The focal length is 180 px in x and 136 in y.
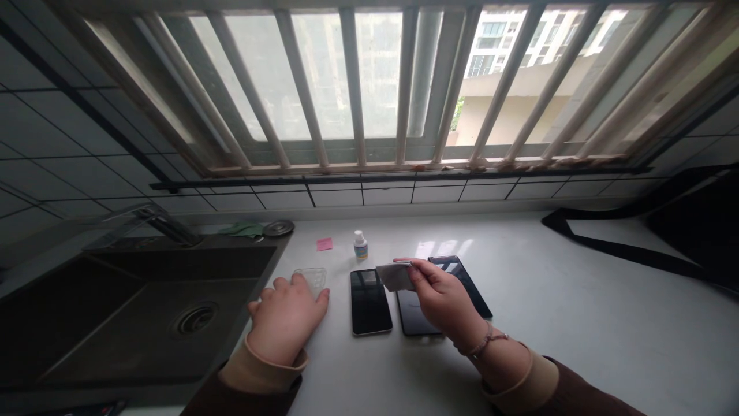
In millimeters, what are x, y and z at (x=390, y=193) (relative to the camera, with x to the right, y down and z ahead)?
(45, -61, 550)

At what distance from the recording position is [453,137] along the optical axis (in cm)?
256.8

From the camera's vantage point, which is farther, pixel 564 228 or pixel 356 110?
pixel 564 228

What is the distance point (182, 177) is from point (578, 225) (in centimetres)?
105.0

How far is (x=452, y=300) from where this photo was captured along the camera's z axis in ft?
0.82

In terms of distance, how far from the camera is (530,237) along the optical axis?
0.51 m

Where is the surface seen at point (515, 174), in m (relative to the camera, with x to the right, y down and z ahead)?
(0.394, -0.129, 0.519)

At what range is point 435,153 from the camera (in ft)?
1.59

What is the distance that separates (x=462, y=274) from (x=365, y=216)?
33.1 cm

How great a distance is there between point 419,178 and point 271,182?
1.318 feet

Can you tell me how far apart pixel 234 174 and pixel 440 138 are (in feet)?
1.75

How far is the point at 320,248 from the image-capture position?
485mm

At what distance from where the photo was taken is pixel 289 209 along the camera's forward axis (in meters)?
0.58

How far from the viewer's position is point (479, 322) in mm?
237

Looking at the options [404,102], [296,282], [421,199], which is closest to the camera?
[296,282]

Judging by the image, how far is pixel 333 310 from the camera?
344mm

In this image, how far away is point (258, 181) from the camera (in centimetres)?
49.5

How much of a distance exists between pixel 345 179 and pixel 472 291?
445 millimetres

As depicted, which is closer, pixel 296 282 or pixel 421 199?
pixel 296 282

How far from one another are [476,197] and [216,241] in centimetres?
78.6

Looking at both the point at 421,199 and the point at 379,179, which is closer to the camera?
the point at 379,179

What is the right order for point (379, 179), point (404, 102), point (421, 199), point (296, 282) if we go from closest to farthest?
1. point (296, 282)
2. point (404, 102)
3. point (379, 179)
4. point (421, 199)

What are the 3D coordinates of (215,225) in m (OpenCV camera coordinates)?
(-0.485, 0.068, 0.564)
